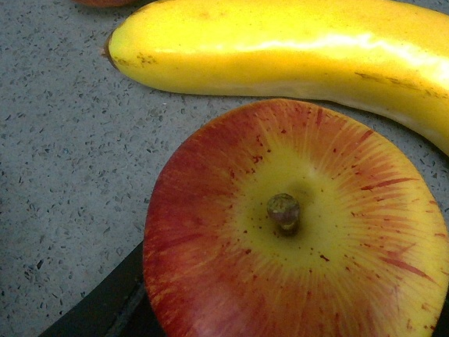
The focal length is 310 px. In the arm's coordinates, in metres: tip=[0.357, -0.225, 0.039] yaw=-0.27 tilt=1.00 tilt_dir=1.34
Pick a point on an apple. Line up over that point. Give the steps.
Apple: at (297, 227)
Going straight down, the gripper lands at: (276, 219)
Offset right in the image ≈ 0.002 m
Offset up in the image ≈ -0.012 m
Image right, in the arm's axes = (cos(yaw), sin(yaw)) = (cos(-0.27), sin(-0.27)) = (0.964, -0.267)
Image up, in the arm's axes = (-sin(yaw), cos(yaw)) = (0.267, 0.964)
Move = offset right · image right + offset up · image up = 0.002 · (0.964, -0.267) + (-0.012) · (0.267, 0.964) = (-0.001, -0.012) m
Target = tip + move = (0.357, -0.225) + (-0.001, -0.012) = (0.356, -0.237) m
Distance to move = √((-0.001)² + (-0.012)²) = 0.012 m
Already lined up (within 0.02 m)? 0.012 < 0.02, so yes
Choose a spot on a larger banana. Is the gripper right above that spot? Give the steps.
Larger banana: at (313, 48)
Going straight down, the gripper lands at: (276, 219)
Offset right in the image ≈ 0.013 m
Offset up in the image ≈ 0.057 m
Image right, in the arm's axes = (cos(yaw), sin(yaw)) = (cos(-0.27), sin(-0.27)) = (0.964, -0.267)
Image up, in the arm's axes = (-sin(yaw), cos(yaw)) = (0.267, 0.964)
Move = offset right · image right + offset up · image up = 0.013 · (0.964, -0.267) + 0.057 · (0.267, 0.964) = (0.028, 0.051) m
Target = tip + move = (0.357, -0.225) + (0.028, 0.051) = (0.385, -0.174) m
Distance to move = √(0.028² + 0.051²) = 0.058 m
Lined up (within 0.02 m)? 0.058 ≥ 0.02, so no
